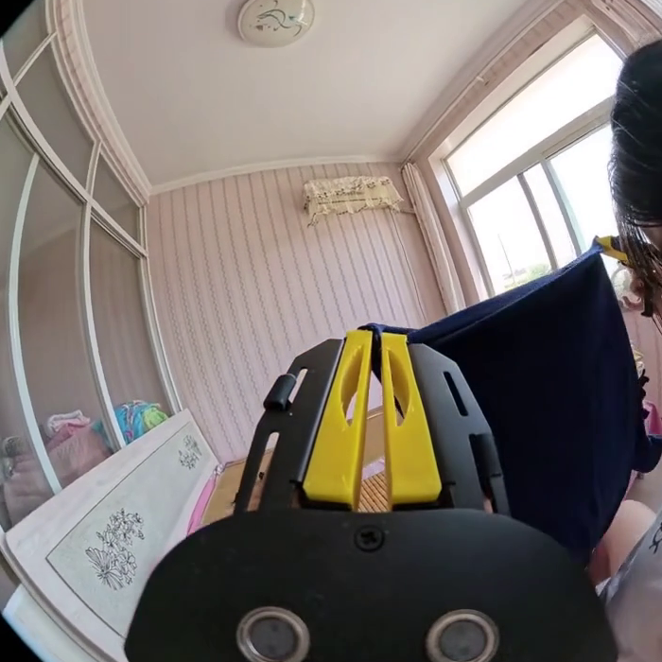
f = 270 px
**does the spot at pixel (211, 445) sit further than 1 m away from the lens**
Yes

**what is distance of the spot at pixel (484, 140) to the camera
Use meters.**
2.24 m

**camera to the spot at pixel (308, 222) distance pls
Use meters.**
2.91 m

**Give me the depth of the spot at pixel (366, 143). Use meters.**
2.76 m

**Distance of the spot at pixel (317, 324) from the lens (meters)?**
2.88 m

